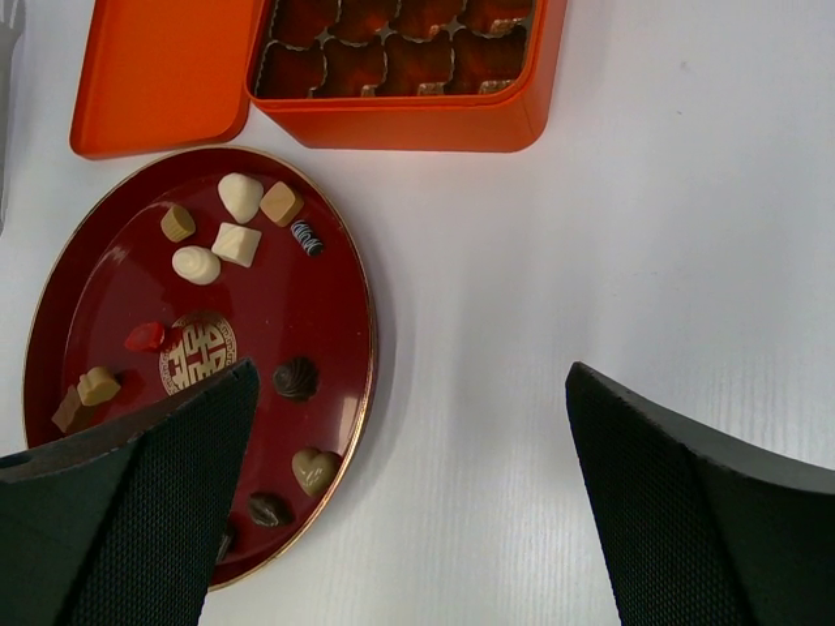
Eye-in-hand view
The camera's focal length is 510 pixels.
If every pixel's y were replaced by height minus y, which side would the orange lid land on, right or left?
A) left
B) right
A
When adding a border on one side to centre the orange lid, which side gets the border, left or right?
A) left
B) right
A
